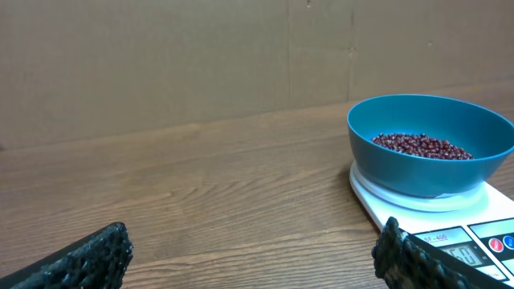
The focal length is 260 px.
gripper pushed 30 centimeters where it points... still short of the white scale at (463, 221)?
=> No
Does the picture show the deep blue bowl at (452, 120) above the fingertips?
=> Yes
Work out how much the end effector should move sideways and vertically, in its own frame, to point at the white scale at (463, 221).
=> 21.5 centimeters to the right, 11.9 centimeters down
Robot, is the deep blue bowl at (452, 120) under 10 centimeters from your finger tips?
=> No
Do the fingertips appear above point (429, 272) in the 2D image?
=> Yes
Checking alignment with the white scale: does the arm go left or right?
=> Right
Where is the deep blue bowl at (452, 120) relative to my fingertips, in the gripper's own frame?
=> 25.8 centimeters to the right, 4.9 centimeters down, 25.2 centimeters forward
